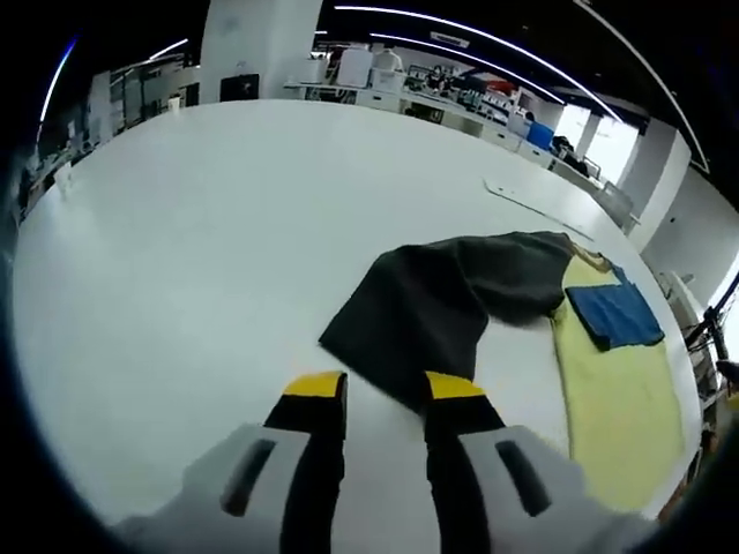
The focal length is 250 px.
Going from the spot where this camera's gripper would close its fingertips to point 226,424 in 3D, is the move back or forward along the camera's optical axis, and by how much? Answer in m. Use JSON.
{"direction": "back", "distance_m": 0.029}

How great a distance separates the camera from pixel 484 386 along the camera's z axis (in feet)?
0.46

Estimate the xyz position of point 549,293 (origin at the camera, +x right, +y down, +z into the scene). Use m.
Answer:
(0.157, 0.019, 0.187)

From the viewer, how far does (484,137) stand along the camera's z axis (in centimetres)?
183.5

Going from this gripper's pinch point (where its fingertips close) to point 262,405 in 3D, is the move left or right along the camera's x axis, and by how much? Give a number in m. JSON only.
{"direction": "left", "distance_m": 0.063}

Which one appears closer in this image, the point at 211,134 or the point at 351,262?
the point at 351,262

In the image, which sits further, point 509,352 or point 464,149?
point 464,149

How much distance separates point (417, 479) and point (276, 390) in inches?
3.65

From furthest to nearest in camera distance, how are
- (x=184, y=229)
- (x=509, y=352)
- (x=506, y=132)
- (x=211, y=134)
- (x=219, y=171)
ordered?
(x=506, y=132)
(x=211, y=134)
(x=219, y=171)
(x=184, y=229)
(x=509, y=352)

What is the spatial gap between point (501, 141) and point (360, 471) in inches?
96.23

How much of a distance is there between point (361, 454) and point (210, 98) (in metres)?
2.94

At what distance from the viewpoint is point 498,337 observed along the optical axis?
0.17 meters

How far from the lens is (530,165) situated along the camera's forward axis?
710mm

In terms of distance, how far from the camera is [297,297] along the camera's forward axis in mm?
168

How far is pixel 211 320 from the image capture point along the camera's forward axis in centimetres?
13.9

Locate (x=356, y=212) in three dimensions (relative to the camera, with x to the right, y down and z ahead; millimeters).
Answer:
(-26, -65, 257)

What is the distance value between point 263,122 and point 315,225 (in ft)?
1.77

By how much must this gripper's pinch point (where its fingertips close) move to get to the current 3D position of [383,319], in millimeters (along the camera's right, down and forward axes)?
(5, -21, 32)

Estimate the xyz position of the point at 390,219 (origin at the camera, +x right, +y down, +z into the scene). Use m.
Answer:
(0.012, -0.058, 0.258)

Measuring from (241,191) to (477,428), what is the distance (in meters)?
0.33

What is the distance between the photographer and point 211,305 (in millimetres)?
147

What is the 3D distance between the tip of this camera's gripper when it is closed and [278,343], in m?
0.06

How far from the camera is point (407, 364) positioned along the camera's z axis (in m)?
0.14

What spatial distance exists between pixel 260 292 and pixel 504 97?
245.75 inches

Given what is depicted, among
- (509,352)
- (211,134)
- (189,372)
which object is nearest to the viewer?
(189,372)

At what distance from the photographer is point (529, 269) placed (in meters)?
0.22

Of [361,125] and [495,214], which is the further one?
[361,125]
